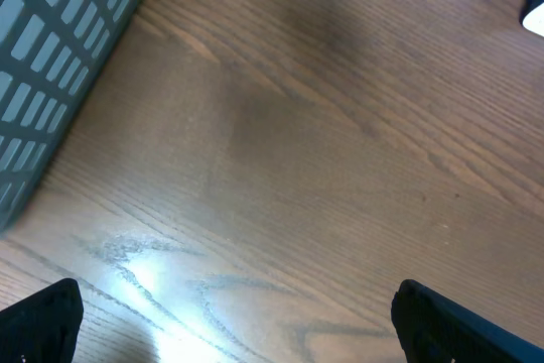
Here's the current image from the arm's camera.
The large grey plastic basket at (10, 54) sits eighteen centimetres from the gripper's fingertips.
